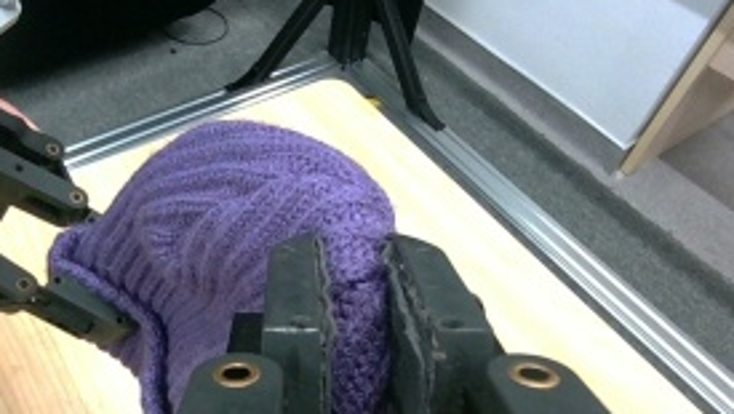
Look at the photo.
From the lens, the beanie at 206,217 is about 15 centimeters away.
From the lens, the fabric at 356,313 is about 10 centimeters away.
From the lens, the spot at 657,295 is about 127 centimeters away.
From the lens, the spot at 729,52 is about 124 centimeters away.
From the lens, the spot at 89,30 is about 145 centimeters away.
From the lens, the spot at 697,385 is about 111 centimeters away.
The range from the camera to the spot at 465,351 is 8 centimeters.
